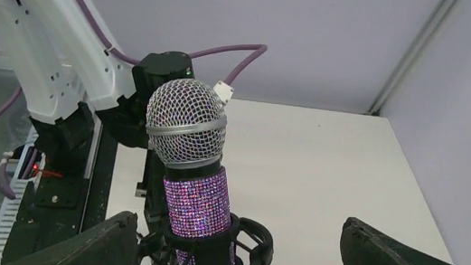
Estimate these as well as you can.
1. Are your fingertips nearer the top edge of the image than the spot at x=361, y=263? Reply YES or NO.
YES.
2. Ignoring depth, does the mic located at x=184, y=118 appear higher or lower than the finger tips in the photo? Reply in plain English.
The mic located at x=184, y=118 is higher in the photo.
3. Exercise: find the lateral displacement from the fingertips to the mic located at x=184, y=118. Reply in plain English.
The left/right displacement of the mic located at x=184, y=118 relative to the tool tip is 3.1 cm to the left.
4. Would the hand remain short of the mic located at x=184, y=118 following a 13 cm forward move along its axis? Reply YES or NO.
NO.
